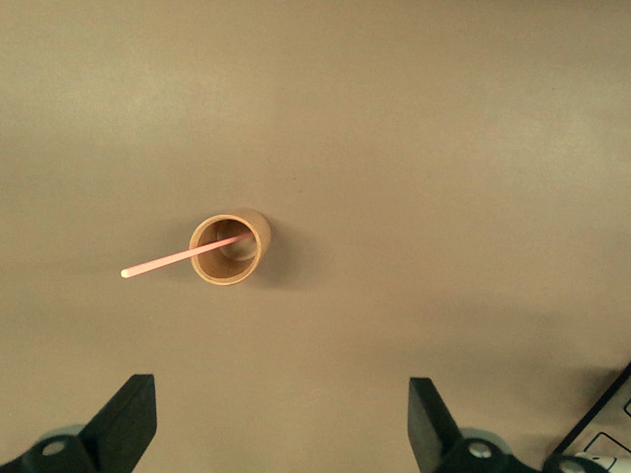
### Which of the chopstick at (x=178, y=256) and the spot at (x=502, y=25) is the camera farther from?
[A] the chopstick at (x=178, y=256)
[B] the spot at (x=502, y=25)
B

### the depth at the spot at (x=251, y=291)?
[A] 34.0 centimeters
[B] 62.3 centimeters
B

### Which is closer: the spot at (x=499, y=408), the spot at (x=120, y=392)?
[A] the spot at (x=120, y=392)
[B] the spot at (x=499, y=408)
A

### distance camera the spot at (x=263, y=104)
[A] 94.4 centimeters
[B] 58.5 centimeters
B

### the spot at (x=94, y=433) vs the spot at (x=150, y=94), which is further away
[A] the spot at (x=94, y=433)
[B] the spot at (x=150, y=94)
B

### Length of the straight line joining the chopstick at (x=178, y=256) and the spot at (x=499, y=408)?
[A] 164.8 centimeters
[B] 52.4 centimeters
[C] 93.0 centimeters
B

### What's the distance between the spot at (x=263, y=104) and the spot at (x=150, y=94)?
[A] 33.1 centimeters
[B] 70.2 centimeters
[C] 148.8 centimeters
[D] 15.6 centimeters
D

